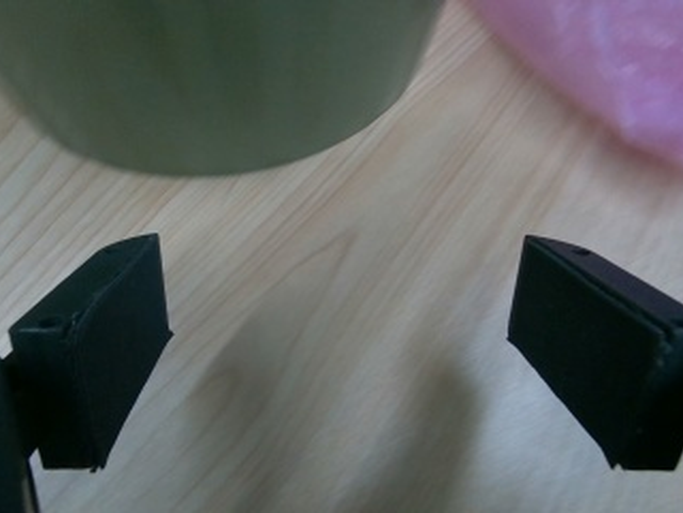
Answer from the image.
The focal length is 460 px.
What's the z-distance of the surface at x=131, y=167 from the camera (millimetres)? 138 mm from the camera.
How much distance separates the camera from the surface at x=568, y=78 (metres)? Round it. The depth is 0.17 m.
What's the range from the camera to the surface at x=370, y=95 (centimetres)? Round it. The surface at x=370, y=95 sits about 14 cm away.
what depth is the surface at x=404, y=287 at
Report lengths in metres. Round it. Looks like 0.13 m.
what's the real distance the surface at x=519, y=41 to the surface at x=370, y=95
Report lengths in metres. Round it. 0.08 m or so.
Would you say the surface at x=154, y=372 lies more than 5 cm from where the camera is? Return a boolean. True
